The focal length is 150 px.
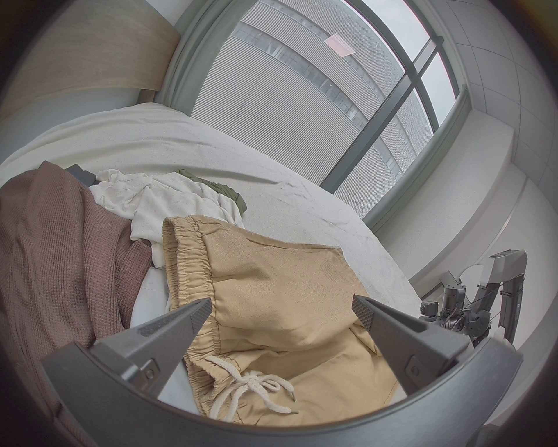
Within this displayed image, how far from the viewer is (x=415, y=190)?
1481mm

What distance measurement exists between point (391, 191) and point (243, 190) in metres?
1.82

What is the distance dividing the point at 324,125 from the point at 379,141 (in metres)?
0.61

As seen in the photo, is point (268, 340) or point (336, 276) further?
point (336, 276)

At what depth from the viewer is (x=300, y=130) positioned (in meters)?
1.11

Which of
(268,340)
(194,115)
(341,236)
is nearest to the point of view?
(268,340)

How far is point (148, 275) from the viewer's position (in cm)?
11.7

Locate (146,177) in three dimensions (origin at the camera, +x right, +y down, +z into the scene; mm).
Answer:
(-217, -75, 189)

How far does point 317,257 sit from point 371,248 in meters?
0.62

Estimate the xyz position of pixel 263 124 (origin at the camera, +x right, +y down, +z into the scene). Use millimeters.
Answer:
(-118, -753, 1016)

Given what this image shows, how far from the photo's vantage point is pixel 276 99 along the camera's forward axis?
919mm

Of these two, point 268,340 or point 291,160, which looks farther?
point 291,160

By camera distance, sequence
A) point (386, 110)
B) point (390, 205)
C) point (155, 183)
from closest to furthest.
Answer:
point (155, 183)
point (386, 110)
point (390, 205)

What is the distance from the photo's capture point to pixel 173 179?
24.3 cm

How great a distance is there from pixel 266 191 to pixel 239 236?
350 mm

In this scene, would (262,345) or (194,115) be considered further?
(194,115)

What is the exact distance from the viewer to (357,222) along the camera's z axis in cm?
112.6

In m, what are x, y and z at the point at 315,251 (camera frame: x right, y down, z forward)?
(0.096, 0.074, 0.388)

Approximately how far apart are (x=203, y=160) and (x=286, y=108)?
94.8cm

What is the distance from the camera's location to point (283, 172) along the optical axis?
0.88 metres

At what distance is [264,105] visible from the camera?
929 mm

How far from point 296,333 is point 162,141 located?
0.56 meters

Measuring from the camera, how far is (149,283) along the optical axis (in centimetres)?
11.3
